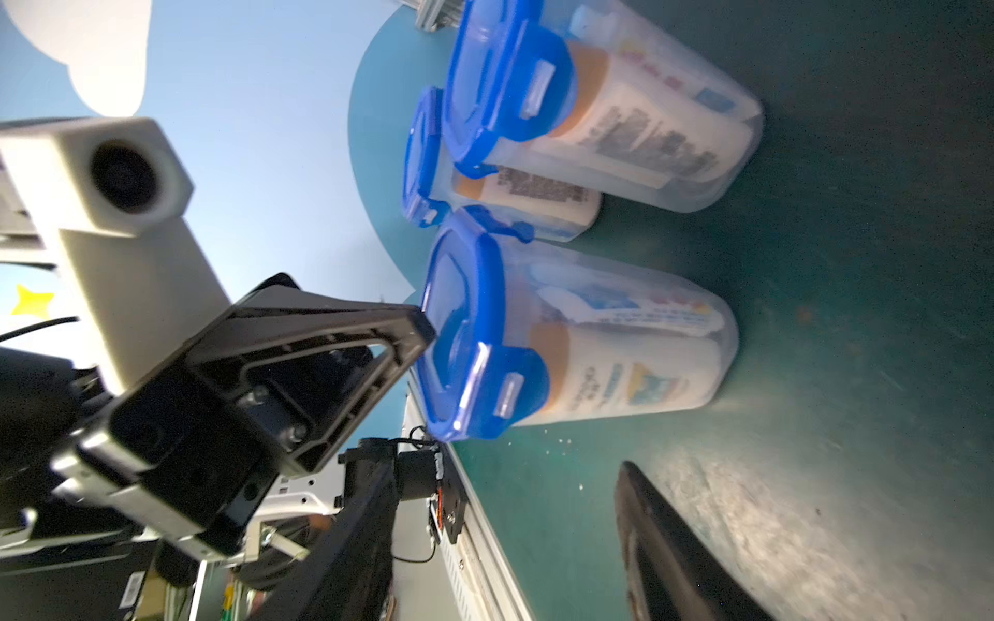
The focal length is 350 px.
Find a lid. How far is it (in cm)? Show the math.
Position in the image: (484, 380)
Endpoints: (464, 208), (488, 438)
Apparent span = √((488 - 464)² + (438 - 208)²) = 231 px
True span ≈ 8.3 cm
Distance from the camera = focal length · true span / apparent span = 350 · 8.3 / 231 = 12.6 cm
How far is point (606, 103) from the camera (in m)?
0.140
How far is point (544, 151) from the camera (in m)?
0.146
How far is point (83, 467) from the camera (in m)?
0.106
